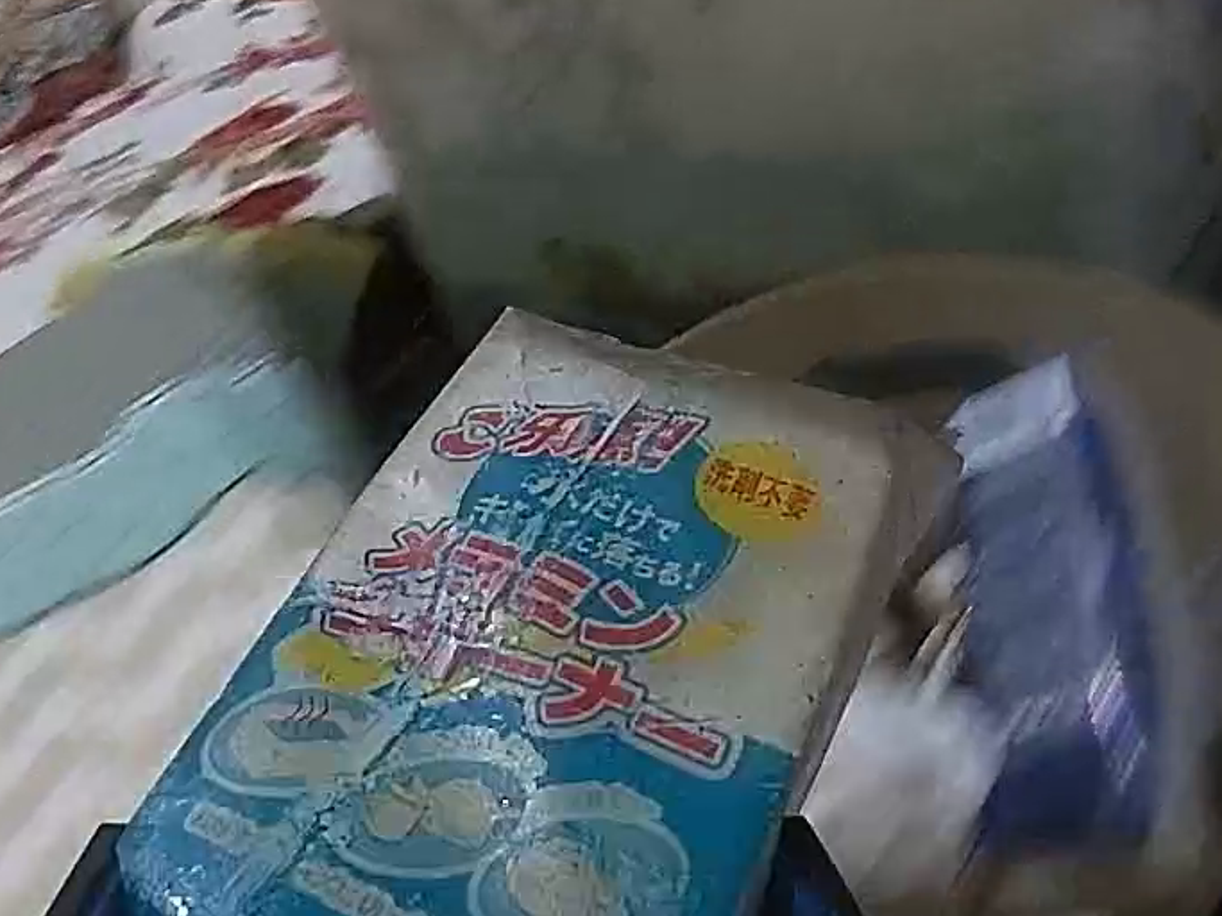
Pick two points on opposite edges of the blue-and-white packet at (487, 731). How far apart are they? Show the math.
Real size: about 5.7 cm
Endpoints: (260, 640), (773, 847)
Size in pixels = sqrt((773 - 260)^2 + (847 - 640)^2) = 553 px
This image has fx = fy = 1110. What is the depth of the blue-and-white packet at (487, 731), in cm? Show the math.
Depth = focal length * real size / size in pixels = 1110 * 5.7 / 553 = 11.4 cm
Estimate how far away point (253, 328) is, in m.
0.415
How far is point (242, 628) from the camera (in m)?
0.264
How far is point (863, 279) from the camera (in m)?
0.311
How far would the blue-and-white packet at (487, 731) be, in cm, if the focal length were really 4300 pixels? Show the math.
Depth = focal length * real size / size in pixels = 4300 * 5.7 / 553 = 44.3 cm
